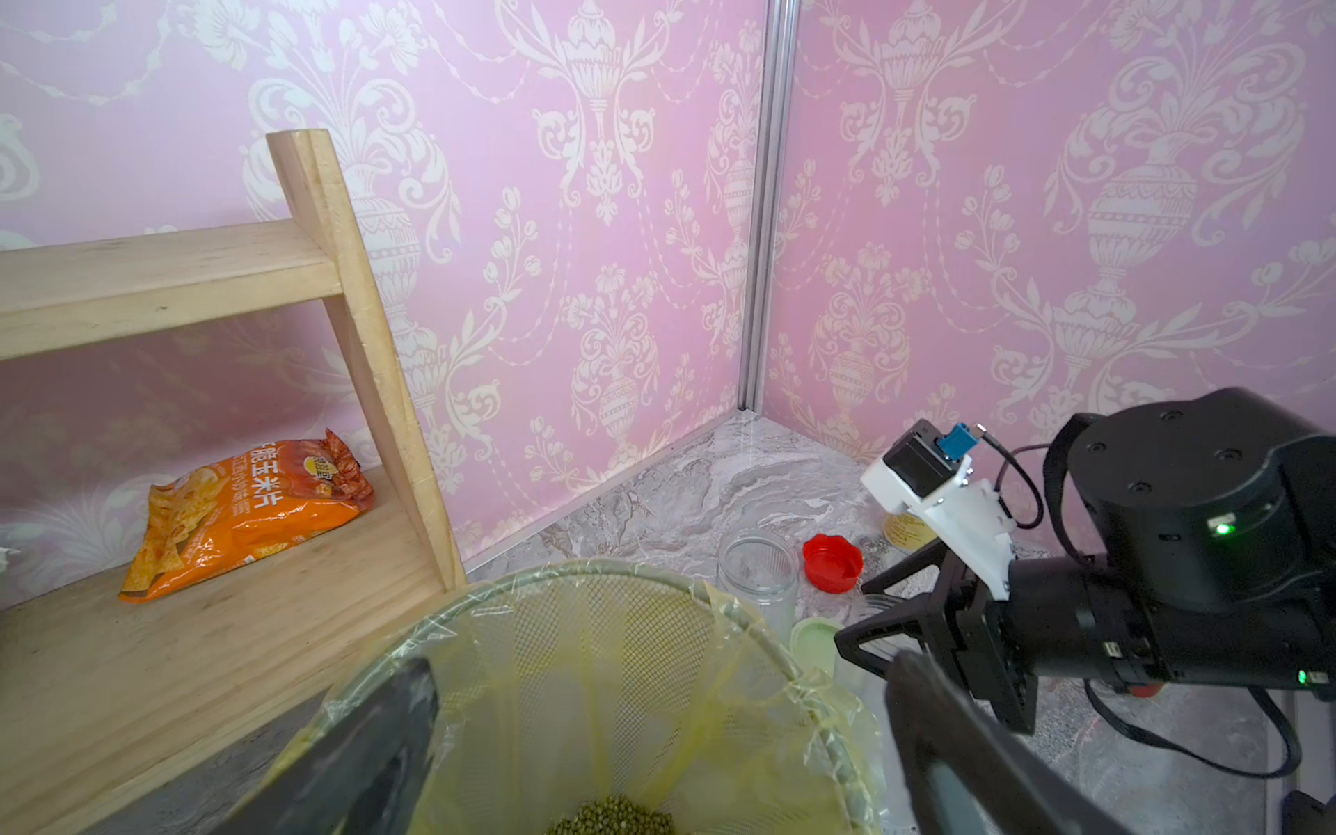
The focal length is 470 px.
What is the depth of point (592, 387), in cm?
71.4
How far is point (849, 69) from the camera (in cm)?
66.4
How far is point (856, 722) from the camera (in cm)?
21.1
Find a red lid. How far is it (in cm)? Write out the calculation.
Position in the image: (832, 558)
Edges: (833, 536), (833, 593)
Span in pixels = 593 − 536 = 57 px
Real span ≈ 7.0 cm
Depth = focal length × real span ÷ span in pixels = 470 × 7.0 ÷ 57 = 57.7 cm
